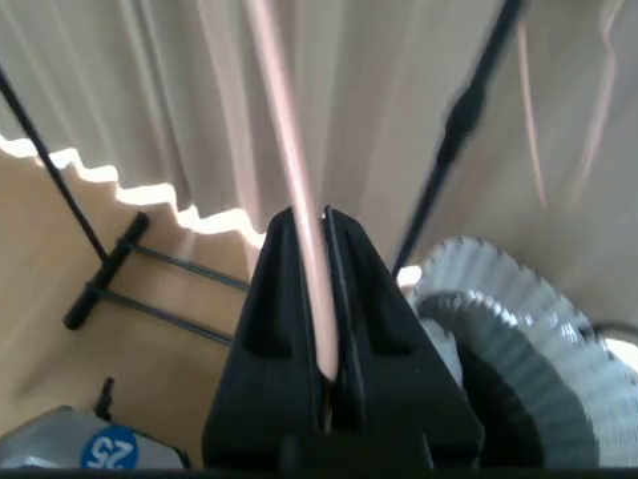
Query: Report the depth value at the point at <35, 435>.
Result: about 701 millimeters
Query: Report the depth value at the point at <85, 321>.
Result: about 1052 millimeters
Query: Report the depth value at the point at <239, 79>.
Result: about 848 millimeters
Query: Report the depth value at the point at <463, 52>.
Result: about 705 millimeters
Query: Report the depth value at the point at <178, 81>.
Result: about 875 millimeters
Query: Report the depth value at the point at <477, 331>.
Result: about 922 millimeters
